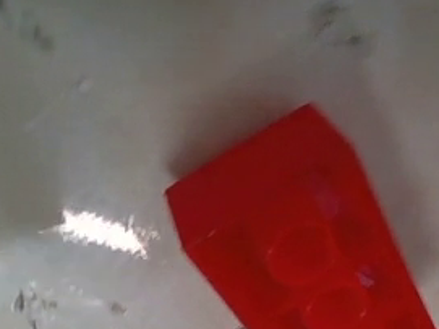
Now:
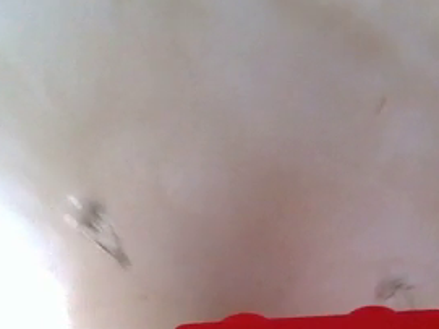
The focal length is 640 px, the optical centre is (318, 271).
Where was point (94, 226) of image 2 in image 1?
[1, 6]
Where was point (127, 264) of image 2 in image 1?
[50, 47]
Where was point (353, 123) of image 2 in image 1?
out of view
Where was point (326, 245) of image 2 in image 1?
out of view
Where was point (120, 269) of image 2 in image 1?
[45, 52]
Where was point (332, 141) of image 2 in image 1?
out of view
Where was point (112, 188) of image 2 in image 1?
out of view
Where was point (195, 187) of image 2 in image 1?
out of view
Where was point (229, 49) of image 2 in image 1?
out of view
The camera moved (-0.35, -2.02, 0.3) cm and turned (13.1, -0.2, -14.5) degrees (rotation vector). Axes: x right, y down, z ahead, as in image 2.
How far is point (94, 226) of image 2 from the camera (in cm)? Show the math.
Match in image 1: (1, 6)
Lens distortion: too large to triangulate
Depth ≈ 9.8 cm
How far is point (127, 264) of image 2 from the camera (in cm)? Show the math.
Match in image 1: (50, 47)
Lens distortion: small
Without the rotation = (50, 47) rotated by (-13.1, 0.2, 14.5) degrees = (112, 146)
Shift in y = 146 - 264 = -118 px
Pixels from centre = 146 - 271 = -125 px
Depth = (focal length * move down - pixels from centre * move ahead) / shift = (640 * (-2.02) - (-125) * 0.3) / (-118) = (-1292.8 - (-37.5)) / (-118) = -1255.3 / (-118) = 10.6 cm
